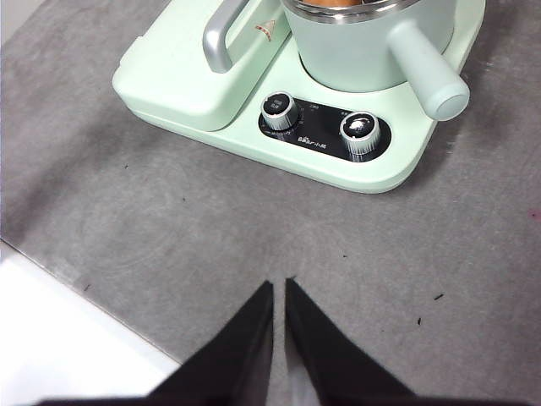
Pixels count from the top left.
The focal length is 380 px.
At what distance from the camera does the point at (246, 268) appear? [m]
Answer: 0.377 m.
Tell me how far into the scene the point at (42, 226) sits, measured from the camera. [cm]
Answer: 48.6 cm.
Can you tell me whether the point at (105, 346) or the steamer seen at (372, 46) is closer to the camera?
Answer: The steamer seen at (372, 46).
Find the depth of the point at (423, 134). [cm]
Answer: 32.5 cm.
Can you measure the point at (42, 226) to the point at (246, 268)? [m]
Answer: 0.290 m.
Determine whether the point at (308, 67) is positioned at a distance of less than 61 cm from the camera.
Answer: Yes.
